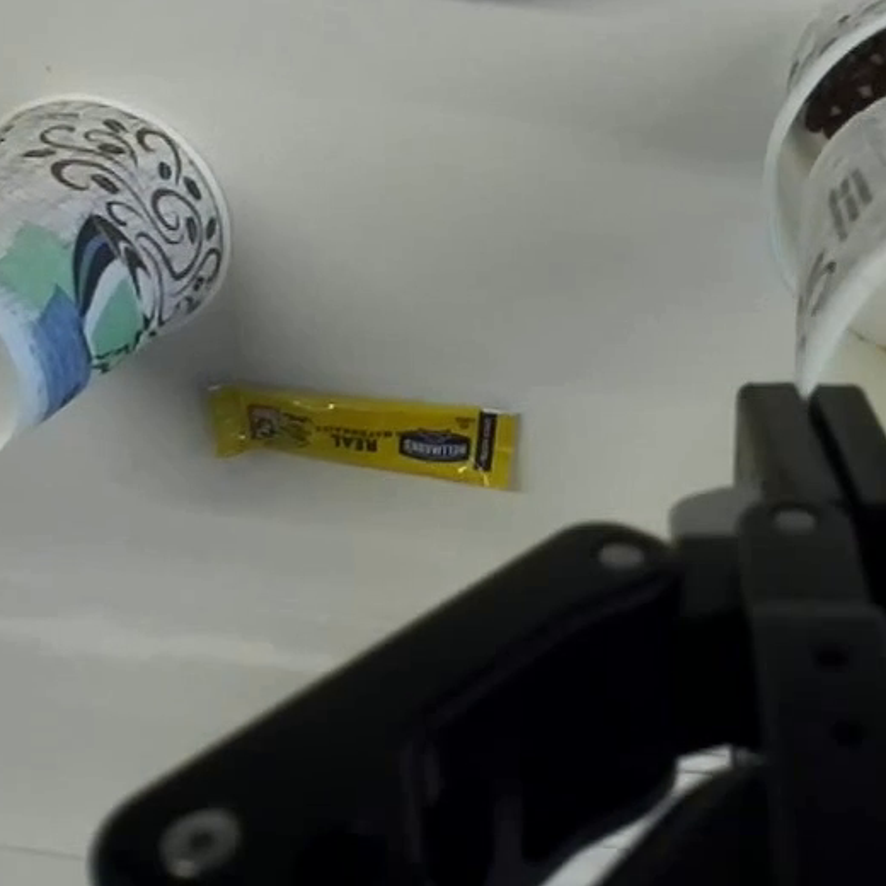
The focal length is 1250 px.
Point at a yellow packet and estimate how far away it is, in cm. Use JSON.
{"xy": [406, 437], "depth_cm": 44.4}
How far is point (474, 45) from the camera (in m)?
0.389
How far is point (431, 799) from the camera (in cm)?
9.4
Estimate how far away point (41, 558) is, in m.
0.493
